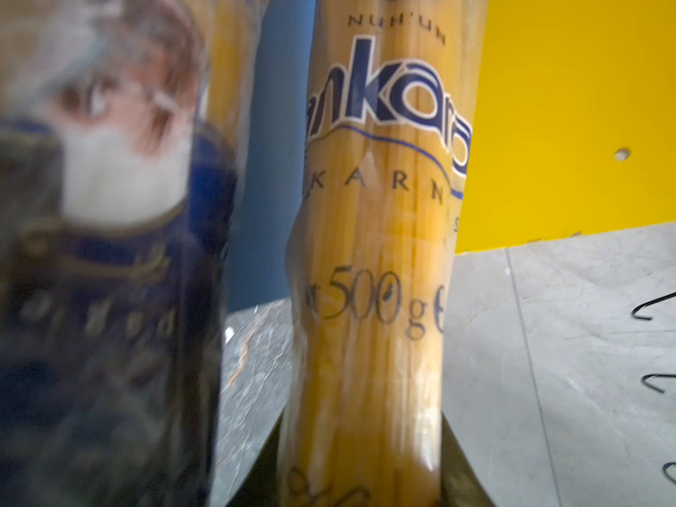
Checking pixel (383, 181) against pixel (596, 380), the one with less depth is pixel (383, 181).
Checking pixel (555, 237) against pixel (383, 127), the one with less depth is pixel (383, 127).
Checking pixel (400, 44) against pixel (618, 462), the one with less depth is pixel (400, 44).
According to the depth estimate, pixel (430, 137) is 6 cm from the camera.
